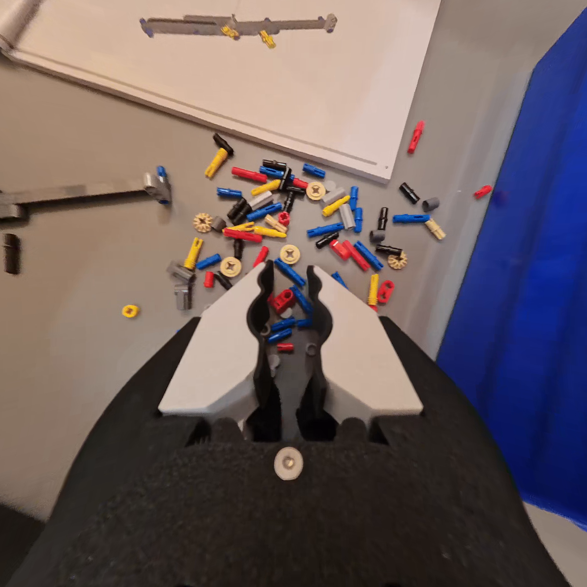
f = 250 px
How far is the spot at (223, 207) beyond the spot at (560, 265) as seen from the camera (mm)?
65 millimetres
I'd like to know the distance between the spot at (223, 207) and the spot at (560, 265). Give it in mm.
173 millimetres
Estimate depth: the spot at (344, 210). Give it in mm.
161 millimetres
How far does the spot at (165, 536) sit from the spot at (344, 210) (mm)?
162 millimetres
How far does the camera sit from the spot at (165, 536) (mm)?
41 millimetres
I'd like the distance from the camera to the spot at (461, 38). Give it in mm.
188 millimetres
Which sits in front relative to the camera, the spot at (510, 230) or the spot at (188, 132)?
The spot at (510, 230)
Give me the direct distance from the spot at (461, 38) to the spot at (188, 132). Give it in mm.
218 millimetres
